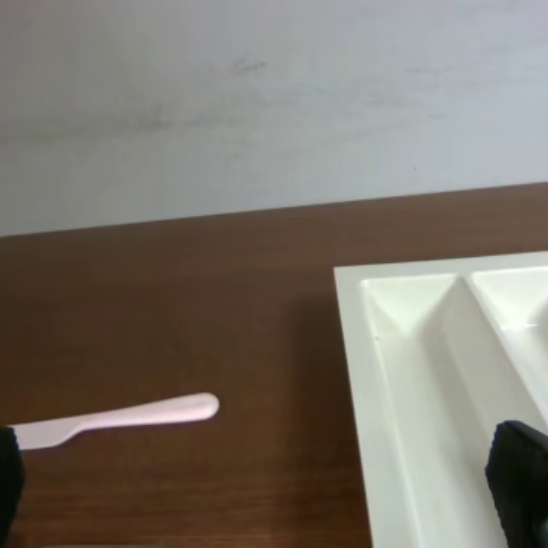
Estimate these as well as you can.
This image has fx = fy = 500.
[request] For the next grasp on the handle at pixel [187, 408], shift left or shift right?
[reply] left
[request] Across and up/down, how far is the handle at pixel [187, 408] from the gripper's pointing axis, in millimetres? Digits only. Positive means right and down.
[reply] [-48, 154]
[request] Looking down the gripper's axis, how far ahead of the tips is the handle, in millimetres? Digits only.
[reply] 188
